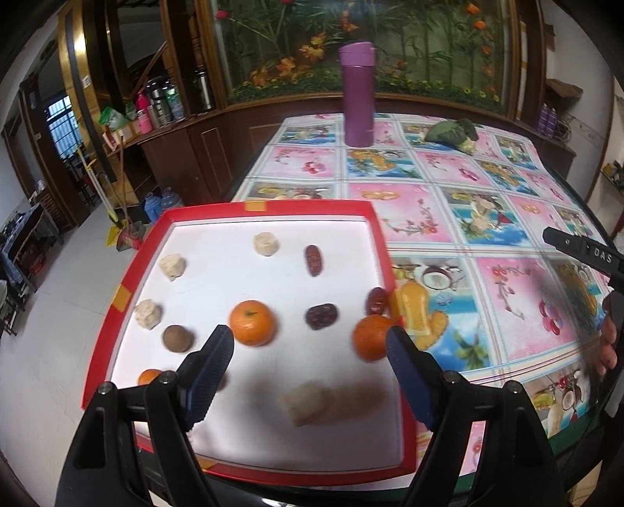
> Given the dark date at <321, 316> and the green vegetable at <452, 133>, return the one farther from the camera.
The green vegetable
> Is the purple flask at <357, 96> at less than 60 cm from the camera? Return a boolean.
True
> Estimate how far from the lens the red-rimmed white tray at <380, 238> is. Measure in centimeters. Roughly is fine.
Around 23 cm
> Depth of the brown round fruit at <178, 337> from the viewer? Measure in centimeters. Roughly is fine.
Around 16 cm
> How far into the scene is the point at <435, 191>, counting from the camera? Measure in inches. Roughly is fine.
Around 12 in
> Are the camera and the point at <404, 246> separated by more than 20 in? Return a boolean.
False
